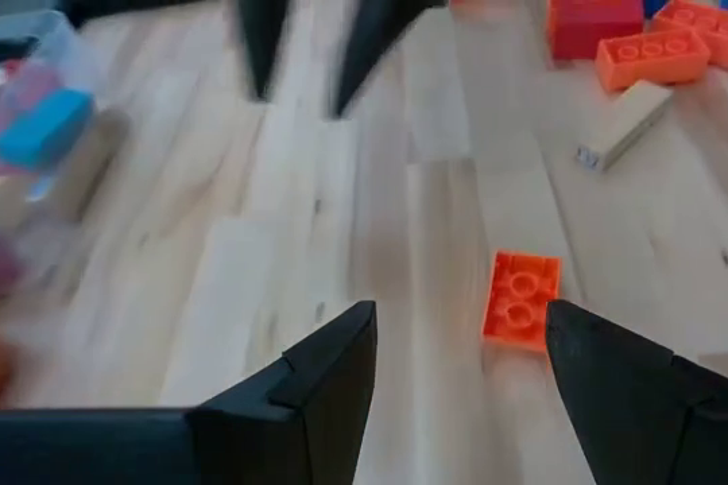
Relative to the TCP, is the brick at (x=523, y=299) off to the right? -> Yes.
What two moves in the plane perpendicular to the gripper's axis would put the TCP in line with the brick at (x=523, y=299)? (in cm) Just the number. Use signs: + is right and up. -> (3.8, -3.9)
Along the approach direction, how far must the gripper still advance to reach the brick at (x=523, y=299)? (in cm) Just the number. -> 9.0
